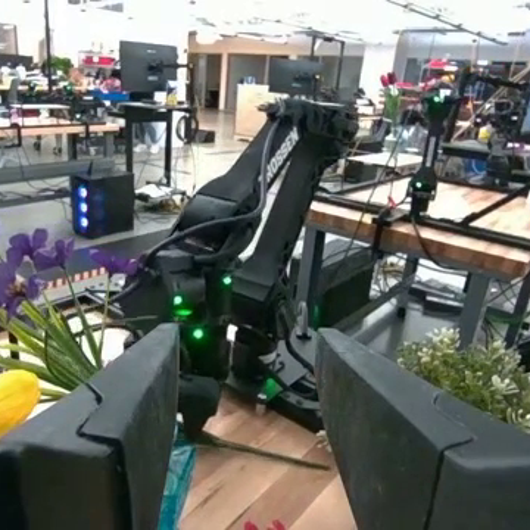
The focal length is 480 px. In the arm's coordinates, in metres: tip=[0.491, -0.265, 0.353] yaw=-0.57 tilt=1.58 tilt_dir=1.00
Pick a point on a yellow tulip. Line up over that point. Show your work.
Yellow tulip: at (0, 405)
Where the gripper would land: below the image
Gap right in the image: about -0.143 m
Gap up in the image: about 0.190 m
Image right, in the arm's axes = (cos(yaw), sin(yaw)) = (cos(-0.57), sin(-0.57)) = (0.842, -0.540)
Image up, in the arm's axes = (-sin(yaw), cos(yaw)) = (0.540, 0.842)
Move = gap right * image right + gap up * image up = -0.143 * (0.842, -0.540) + 0.190 * (0.540, 0.842) = (-0.018, 0.237) m
Goal = tip + move = (0.491, -0.265) + (-0.018, 0.237) = (0.473, -0.028) m
Length of the move = sqrt((-0.018)^2 + 0.237^2) = 0.238 m
Lined up to begin with (within 0.02 m)? 0.238 >= 0.02, so no
